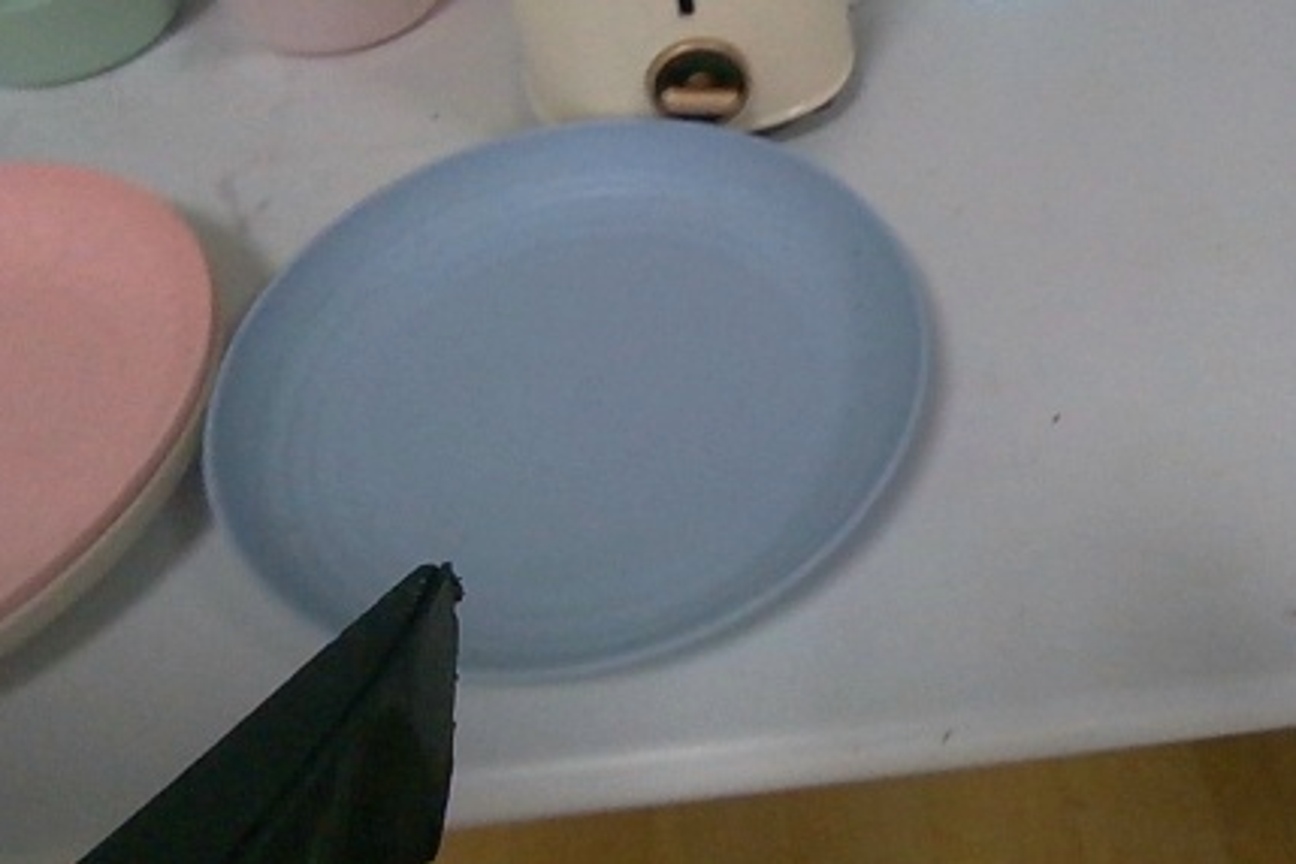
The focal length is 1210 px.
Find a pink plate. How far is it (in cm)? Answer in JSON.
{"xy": [25, 309], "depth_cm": 43.8}
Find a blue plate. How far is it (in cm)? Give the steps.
Position in the image: (602, 370)
Edges: (212, 504), (921, 301)
Apparent size = sqrt((921 - 212)**2 + (504 - 301)**2) = 737 px
Actual size ~ 22.5 cm
Distance = focal length * actual size / apparent size = 1210 * 22.5 / 737 = 36.9 cm
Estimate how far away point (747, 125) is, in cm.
47.3
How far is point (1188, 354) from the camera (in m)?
0.41
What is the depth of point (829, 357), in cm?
40.4
